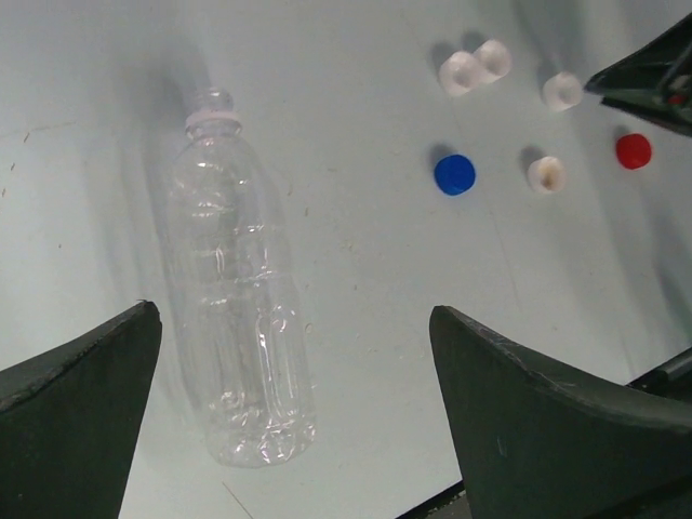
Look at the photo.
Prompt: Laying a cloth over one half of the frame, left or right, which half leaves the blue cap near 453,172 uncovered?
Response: left

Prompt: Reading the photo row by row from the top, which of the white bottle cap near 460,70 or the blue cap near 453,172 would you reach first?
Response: the white bottle cap

